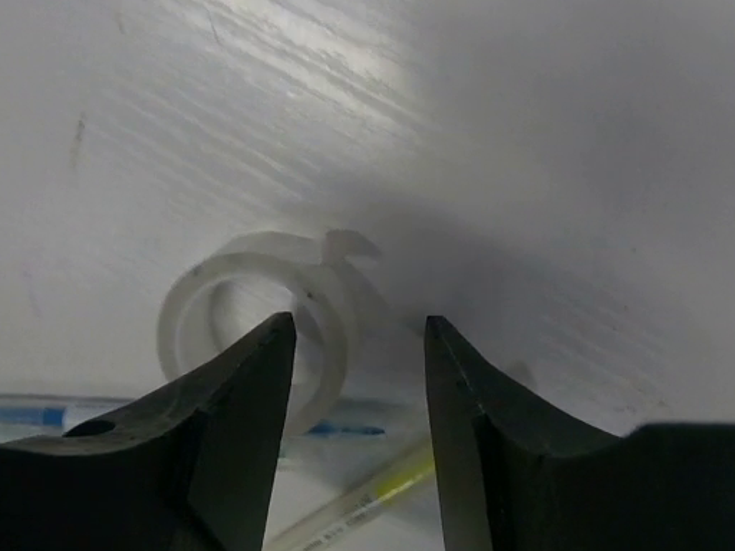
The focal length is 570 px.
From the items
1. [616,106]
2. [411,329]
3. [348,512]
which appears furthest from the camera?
[348,512]

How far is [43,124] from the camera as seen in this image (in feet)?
0.48

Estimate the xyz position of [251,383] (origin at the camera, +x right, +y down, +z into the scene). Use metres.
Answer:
(-0.022, 0.021, 0.108)

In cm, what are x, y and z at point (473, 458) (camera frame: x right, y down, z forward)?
(1.5, 2.6, 8.0)

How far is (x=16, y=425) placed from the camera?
0.593 feet

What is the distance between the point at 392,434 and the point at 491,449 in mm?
98

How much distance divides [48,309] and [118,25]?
0.08 meters

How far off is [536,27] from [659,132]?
38 mm

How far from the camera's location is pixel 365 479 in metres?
0.17

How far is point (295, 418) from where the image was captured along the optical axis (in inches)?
6.51

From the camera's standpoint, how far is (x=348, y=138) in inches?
5.43

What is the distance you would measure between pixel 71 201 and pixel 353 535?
5.11 inches

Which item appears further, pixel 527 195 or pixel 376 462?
pixel 376 462

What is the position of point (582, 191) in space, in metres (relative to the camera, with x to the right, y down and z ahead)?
(0.052, -0.020, 0.135)

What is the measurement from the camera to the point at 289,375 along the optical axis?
15.1 centimetres

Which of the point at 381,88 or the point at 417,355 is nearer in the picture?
the point at 381,88

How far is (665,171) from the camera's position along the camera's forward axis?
13.1cm

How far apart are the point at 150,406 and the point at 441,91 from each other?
0.305ft

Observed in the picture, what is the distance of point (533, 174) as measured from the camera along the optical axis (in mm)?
135

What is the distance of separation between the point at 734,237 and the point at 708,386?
41mm

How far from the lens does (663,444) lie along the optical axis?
0.03 m

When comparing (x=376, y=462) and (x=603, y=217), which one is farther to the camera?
(x=376, y=462)

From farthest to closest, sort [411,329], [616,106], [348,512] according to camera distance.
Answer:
[348,512], [411,329], [616,106]
